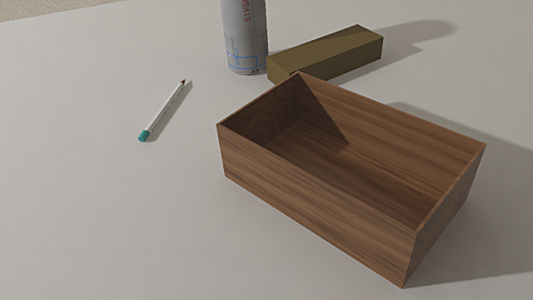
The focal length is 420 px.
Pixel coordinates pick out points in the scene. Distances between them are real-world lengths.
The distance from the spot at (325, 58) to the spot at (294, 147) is 5.3 in.
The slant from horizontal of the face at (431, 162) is 90 degrees.
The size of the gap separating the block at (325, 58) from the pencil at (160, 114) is 4.0 in.
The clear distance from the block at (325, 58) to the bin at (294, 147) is 1.9 in.
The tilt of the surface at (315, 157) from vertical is 90 degrees.
